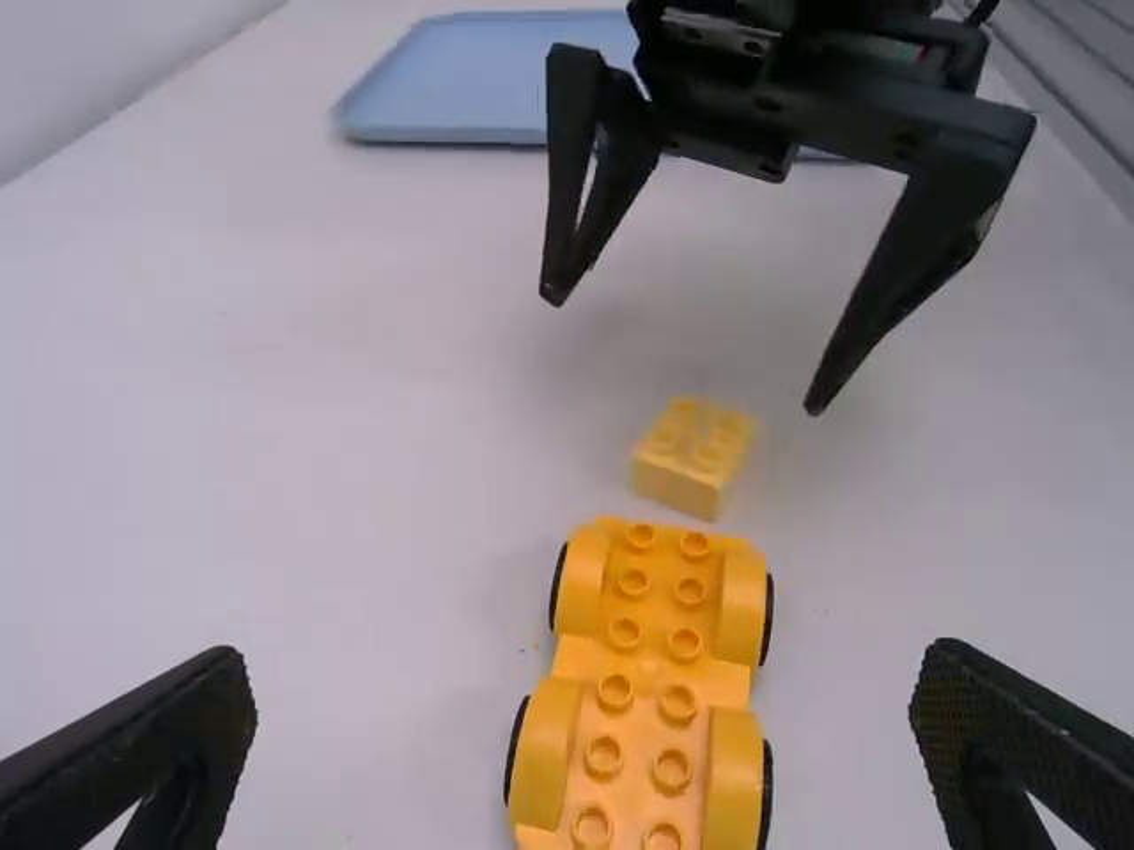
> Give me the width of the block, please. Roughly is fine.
3 cm
